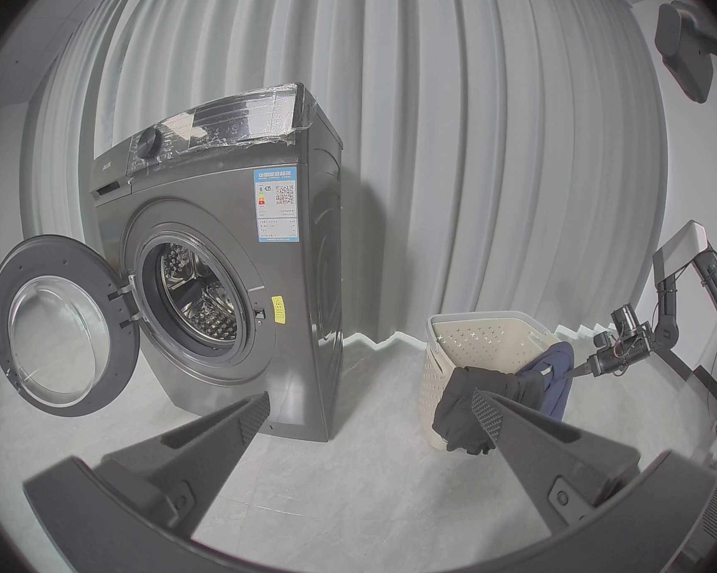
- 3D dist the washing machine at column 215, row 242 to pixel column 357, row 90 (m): 0.765
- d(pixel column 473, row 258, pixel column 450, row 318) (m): 0.376
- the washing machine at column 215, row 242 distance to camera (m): 0.337
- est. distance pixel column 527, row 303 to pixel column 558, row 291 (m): 0.243
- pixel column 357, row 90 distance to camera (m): 0.637
